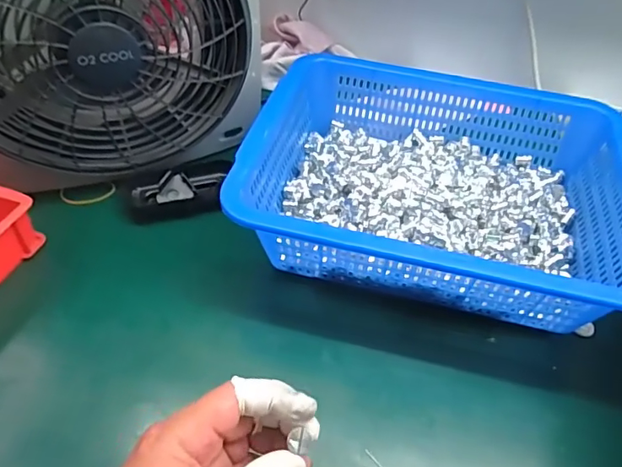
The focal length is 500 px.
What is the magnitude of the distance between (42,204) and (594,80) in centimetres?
77.5

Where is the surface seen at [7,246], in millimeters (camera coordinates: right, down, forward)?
(-261, 10, 443)

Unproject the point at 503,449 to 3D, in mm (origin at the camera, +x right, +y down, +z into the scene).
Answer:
(147, 164, 375)

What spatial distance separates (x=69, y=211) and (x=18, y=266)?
7.6cm

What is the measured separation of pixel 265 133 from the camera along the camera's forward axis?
17.31 inches

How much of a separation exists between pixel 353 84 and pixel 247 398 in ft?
1.256

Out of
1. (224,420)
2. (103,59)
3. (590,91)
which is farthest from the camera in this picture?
(590,91)

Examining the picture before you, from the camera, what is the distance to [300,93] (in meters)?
0.512

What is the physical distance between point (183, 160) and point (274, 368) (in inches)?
10.24

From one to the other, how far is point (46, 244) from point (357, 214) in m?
0.301

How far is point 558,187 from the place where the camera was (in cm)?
51.1

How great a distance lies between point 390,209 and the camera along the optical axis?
44.3cm

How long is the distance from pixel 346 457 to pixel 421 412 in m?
0.068

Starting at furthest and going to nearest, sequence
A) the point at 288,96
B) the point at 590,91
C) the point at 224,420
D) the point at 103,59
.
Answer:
the point at 590,91 → the point at 288,96 → the point at 103,59 → the point at 224,420

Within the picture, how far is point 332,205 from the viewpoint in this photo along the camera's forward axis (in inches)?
18.51

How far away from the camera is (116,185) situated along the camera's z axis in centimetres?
54.4

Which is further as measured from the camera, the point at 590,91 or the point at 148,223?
the point at 590,91

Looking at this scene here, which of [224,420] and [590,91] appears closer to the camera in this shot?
[224,420]

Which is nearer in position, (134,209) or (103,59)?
(103,59)

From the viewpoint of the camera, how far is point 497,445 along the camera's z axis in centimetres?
37.5

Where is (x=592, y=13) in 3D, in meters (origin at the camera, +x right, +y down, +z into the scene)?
(0.412, -0.323, 0.695)

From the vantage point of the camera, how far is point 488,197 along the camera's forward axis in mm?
483

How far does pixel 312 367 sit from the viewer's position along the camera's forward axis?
41.5 cm
